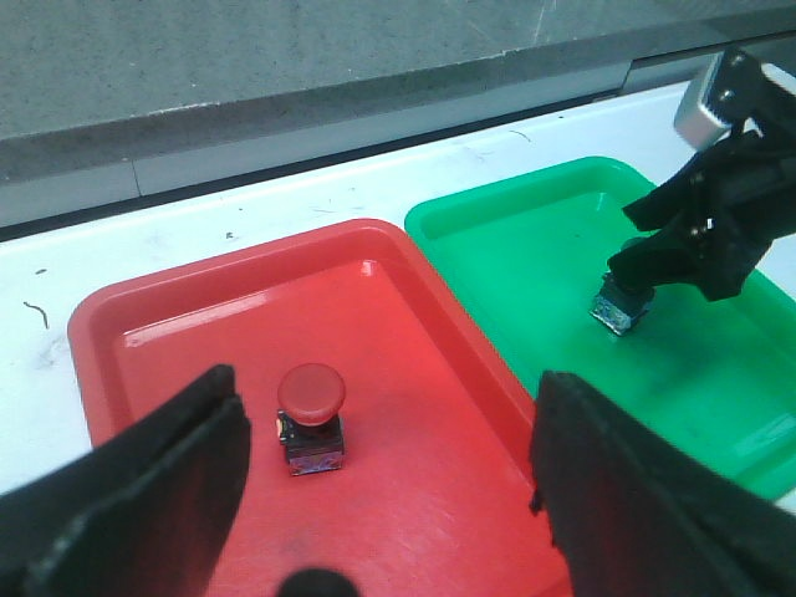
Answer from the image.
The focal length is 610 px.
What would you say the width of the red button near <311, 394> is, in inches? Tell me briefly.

The width of the red button near <311, 394> is 1.5 inches.

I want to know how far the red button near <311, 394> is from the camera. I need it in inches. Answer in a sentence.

The red button near <311, 394> has a depth from the camera of 13.4 inches.

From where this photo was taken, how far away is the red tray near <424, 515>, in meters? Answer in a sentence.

In camera coordinates, the red tray near <424, 515> has a depth of 0.375 meters.

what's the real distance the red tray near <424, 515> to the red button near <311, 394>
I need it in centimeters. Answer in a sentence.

Measured in 3D, the distance from the red tray near <424, 515> to the red button near <311, 394> is 10.9 centimeters.

